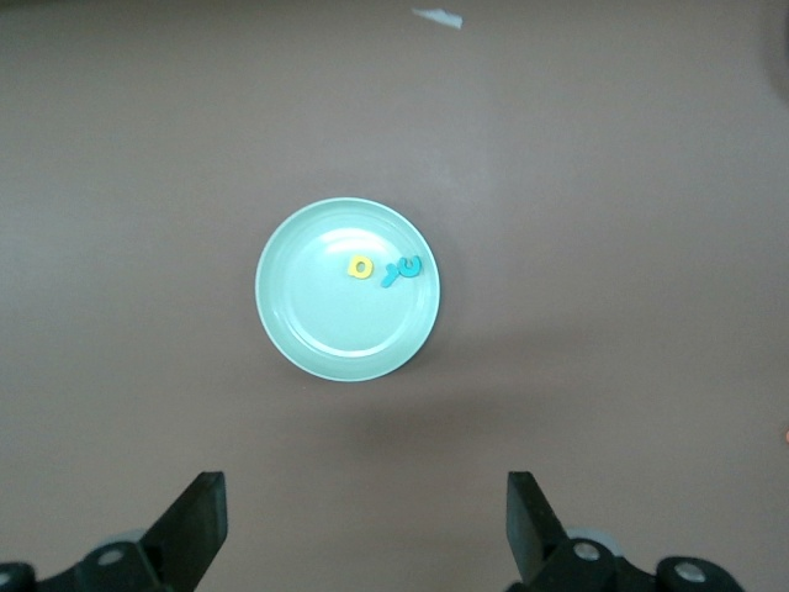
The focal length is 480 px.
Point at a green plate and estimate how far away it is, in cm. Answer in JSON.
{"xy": [347, 296], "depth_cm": 53.1}
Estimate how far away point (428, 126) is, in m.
0.516
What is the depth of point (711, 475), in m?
0.538
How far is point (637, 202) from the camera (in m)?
0.514
